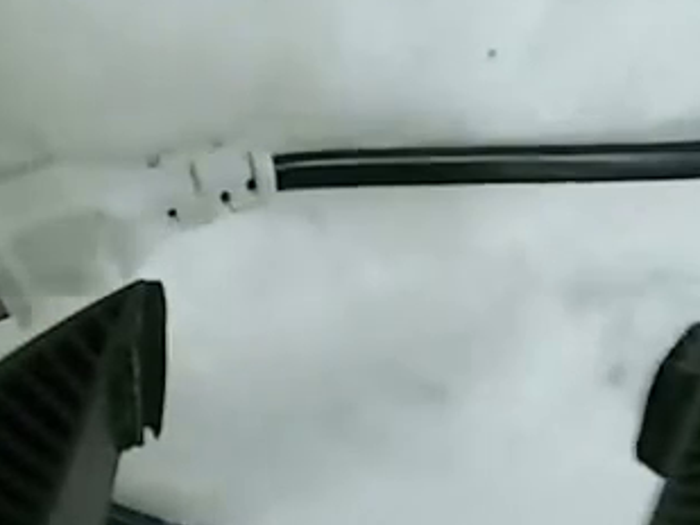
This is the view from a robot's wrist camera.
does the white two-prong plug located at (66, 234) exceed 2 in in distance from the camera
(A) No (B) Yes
(B)
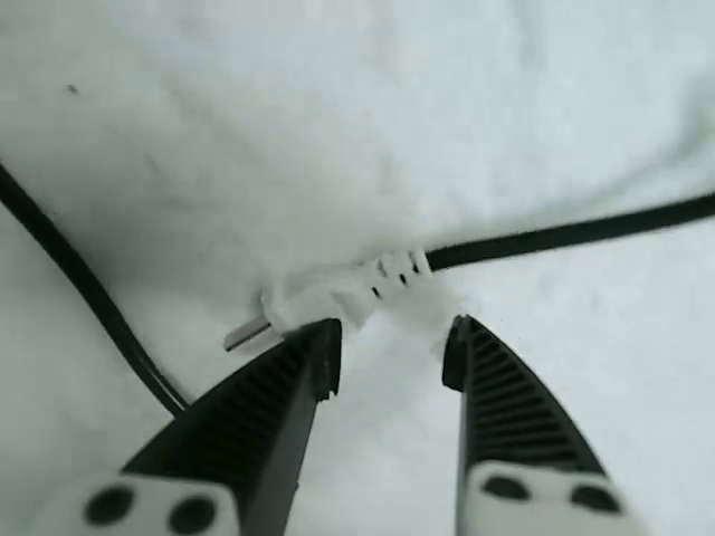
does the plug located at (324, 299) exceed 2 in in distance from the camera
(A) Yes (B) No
(A)
